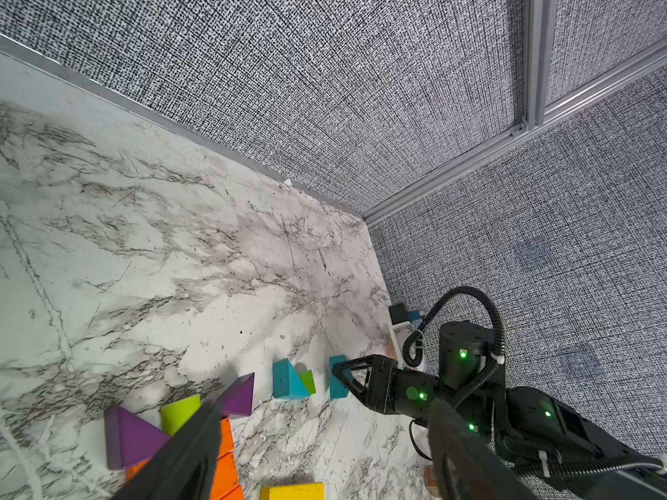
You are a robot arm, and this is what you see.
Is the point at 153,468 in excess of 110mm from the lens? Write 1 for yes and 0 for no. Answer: 0
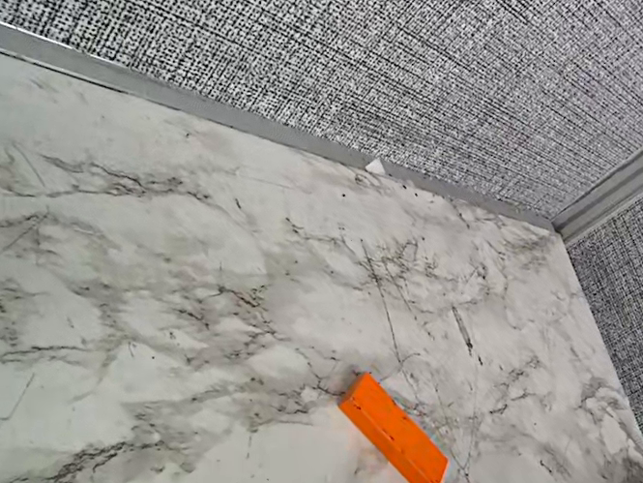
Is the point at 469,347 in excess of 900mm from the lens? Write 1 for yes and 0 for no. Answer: 0
